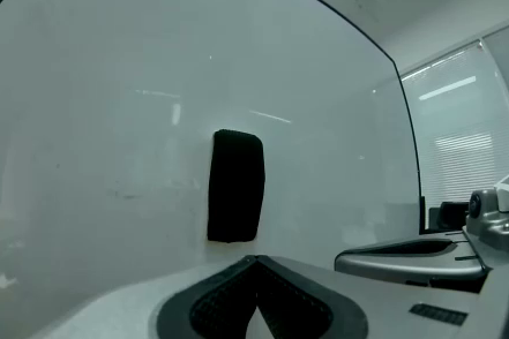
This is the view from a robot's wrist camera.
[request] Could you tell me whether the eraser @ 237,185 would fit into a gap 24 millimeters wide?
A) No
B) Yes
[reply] A) No
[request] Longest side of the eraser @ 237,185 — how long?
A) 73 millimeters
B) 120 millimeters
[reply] B) 120 millimeters
